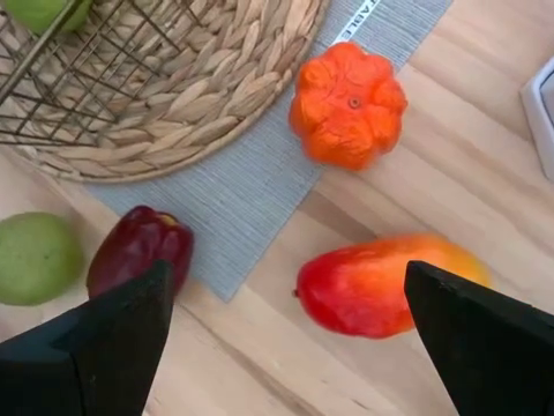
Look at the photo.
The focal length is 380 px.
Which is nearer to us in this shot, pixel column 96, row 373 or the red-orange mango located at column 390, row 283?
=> I'd say pixel column 96, row 373.
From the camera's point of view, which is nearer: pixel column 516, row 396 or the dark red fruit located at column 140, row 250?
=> Closer: pixel column 516, row 396
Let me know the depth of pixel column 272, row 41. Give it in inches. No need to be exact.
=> Maybe 11 inches.
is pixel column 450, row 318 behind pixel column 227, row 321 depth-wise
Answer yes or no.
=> No
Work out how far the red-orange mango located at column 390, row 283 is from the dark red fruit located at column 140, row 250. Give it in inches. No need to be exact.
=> That's roughly 6 inches.
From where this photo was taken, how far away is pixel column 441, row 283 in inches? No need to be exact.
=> Roughly 4 inches from the viewpoint.
